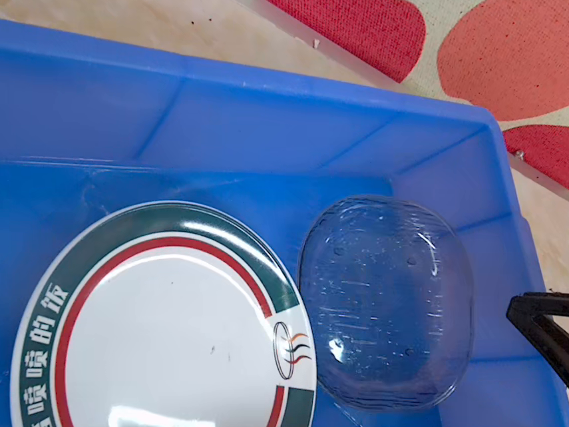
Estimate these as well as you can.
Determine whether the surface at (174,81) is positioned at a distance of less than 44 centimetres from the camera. Yes.
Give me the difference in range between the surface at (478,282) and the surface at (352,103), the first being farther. Approximately 9.1 centimetres.
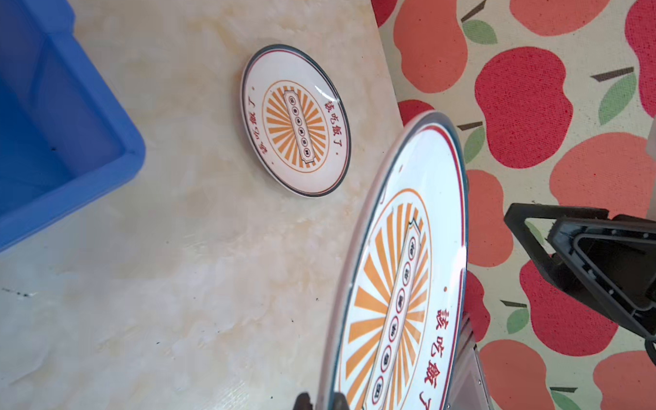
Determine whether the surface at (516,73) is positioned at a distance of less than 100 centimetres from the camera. Yes.
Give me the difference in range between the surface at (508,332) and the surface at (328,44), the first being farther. Approximately 15.9 centimetres.
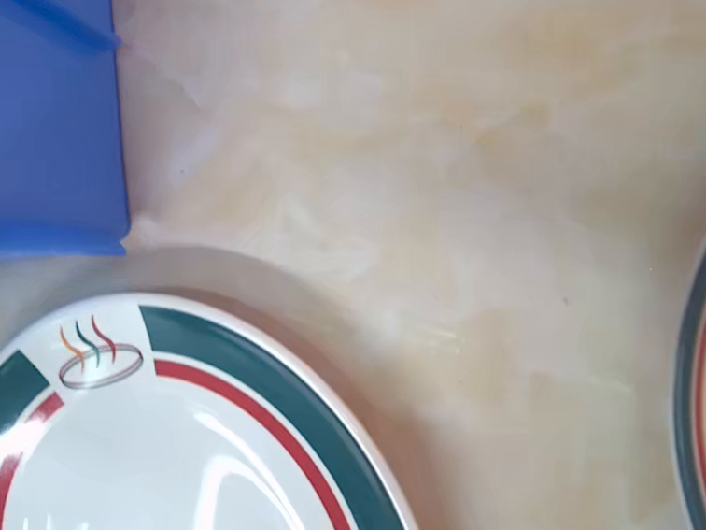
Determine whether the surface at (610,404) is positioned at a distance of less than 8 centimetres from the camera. No.
